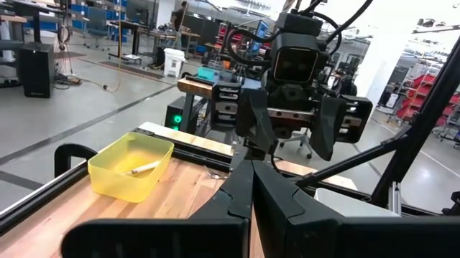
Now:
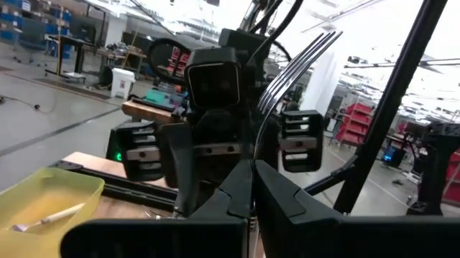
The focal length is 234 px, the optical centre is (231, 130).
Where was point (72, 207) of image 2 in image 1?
[152, 163]
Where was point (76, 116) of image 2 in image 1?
[136, 94]
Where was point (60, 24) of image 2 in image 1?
[117, 9]
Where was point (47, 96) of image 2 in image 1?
[112, 77]
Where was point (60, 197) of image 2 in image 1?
[141, 156]
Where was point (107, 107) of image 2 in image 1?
[161, 86]
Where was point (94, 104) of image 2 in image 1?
[150, 83]
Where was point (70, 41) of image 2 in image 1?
[127, 26]
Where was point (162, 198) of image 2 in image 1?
[219, 161]
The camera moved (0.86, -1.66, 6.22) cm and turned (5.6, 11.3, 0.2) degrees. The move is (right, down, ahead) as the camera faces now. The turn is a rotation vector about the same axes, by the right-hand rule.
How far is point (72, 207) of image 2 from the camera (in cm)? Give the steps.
Match in image 1: (152, 163)
Lens distortion: small
Corrected for the turn = (152, 163) rotated by (-5.6, -11.3, -0.2) degrees = (94, 192)
Disparity in x = 94 - 72 = 22 px
Pixels from centre = 94 - 231 = -137 px
Depth = (focal length · move right - pixels from centre · move ahead) / disparity = (234 · 0.86 - (-137) · 6.22) / 22 = (201.24 - (-852.14)) / 22 = 1053.38 / 22 = 47.9 cm
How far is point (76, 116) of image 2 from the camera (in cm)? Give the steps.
Match in image 1: (136, 94)
Lens distortion: small
Corrected for the turn = (136, 94) rotated by (-5.6, -11.3, -0.2) degrees = (78, 115)
Disparity in x = 78 - 76 = 2 px, too small to triangulate
Depth by eye ≈ 343.5 cm
